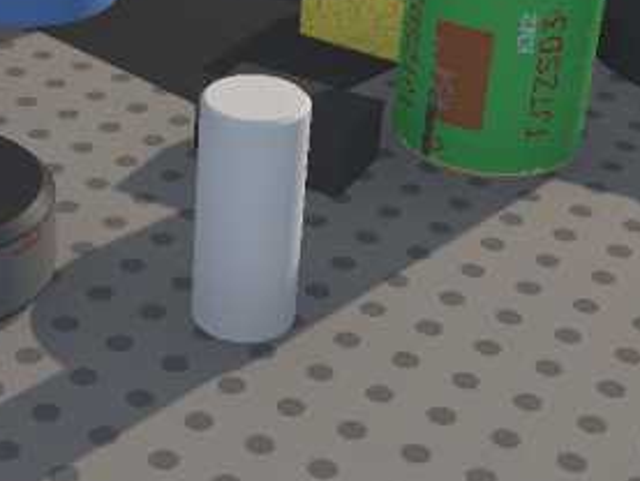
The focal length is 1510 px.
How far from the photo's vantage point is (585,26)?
21.69 inches

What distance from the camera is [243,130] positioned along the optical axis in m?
0.434

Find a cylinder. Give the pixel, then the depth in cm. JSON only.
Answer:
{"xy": [248, 206], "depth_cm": 44.7}

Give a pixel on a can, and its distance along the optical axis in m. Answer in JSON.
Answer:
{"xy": [502, 8], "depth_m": 0.535}

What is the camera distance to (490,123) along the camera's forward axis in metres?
0.559

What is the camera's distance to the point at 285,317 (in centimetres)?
47.6

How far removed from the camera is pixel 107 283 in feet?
1.631
